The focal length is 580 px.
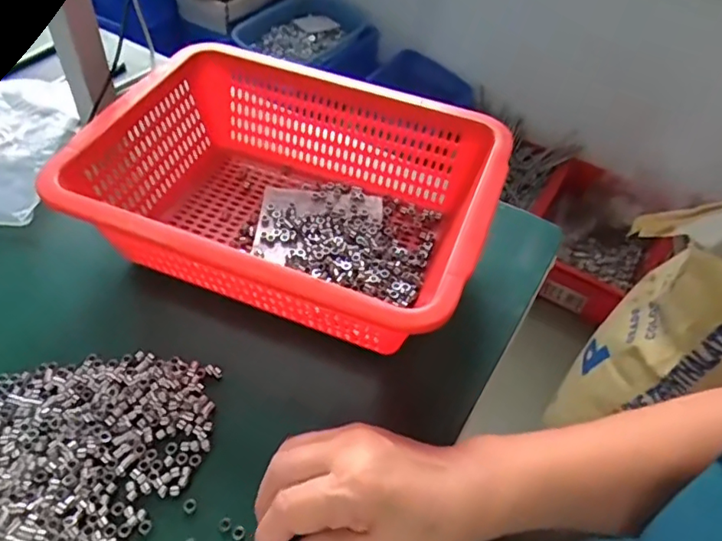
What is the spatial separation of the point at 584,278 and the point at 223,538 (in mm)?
1264

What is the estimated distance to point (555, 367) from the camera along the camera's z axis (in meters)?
1.576

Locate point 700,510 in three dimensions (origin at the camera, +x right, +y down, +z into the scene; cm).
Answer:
(14.1, 10.0, 24.3)

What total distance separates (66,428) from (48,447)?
0.015 meters

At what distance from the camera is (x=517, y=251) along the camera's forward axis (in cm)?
50.8

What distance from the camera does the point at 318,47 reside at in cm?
180.8

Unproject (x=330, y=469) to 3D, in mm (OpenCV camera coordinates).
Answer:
(-17, 108, 313)

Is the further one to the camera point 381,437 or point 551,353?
point 551,353

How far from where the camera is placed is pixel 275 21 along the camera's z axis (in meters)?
1.903

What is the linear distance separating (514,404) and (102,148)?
1.463 metres

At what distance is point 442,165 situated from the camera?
0.515 meters

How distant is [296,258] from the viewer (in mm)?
488

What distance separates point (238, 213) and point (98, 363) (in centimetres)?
18.1

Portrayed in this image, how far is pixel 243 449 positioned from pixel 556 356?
131.7 cm

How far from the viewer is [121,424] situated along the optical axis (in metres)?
0.385

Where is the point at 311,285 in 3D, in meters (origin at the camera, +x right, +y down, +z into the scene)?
(-0.031, 0.009, 0.353)

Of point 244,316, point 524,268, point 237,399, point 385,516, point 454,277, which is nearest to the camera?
point 385,516

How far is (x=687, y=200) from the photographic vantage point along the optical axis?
5.418 feet

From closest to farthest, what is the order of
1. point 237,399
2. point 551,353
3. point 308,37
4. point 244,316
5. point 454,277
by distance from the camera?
point 454,277 → point 237,399 → point 244,316 → point 551,353 → point 308,37

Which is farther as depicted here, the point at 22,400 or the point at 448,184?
the point at 448,184

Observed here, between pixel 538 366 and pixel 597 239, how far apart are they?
1.389 ft

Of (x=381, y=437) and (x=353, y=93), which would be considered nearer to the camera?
(x=381, y=437)

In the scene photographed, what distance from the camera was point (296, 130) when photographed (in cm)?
55.0
